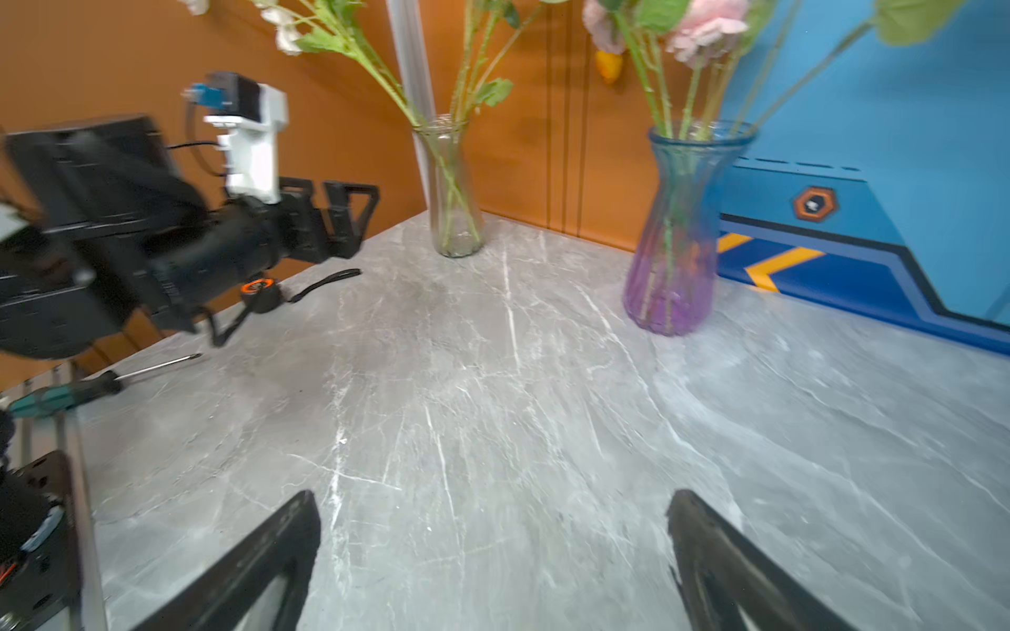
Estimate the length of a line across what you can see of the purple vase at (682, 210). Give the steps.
Actual size ~ 21.3 cm
Edges: (653, 331), (700, 140)
Size in pixels = sqrt((700 - 653)**2 + (331 - 140)**2) = 197 px
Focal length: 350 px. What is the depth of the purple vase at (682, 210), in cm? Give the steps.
Depth = focal length * actual size / size in pixels = 350 * 21.3 / 197 = 37.8 cm
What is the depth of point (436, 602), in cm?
26.2
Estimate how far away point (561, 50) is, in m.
0.581
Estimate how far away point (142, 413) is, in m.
0.439
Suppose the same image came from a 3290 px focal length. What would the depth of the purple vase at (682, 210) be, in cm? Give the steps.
Depth = focal length * actual size / size in pixels = 3290 * 21.3 / 197 = 355.7 cm
